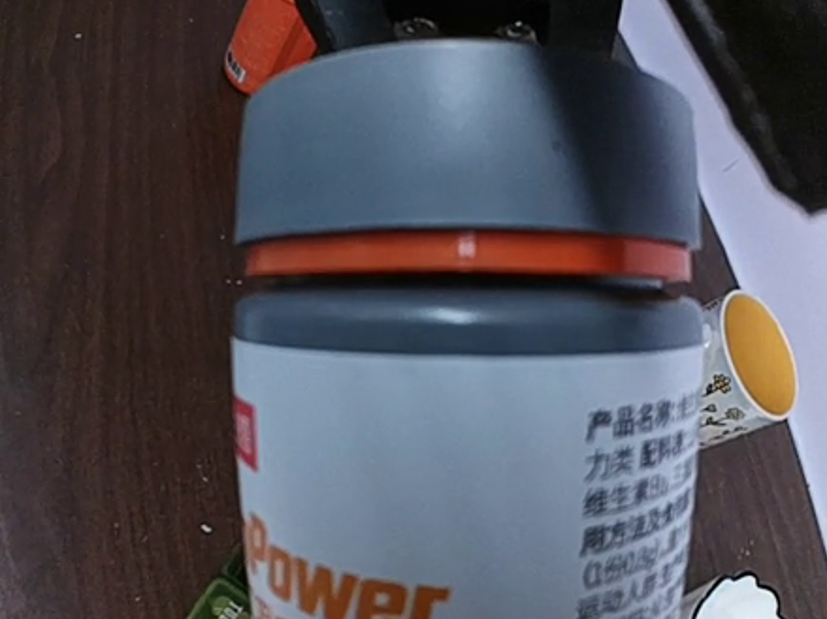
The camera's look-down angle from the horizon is 52°.
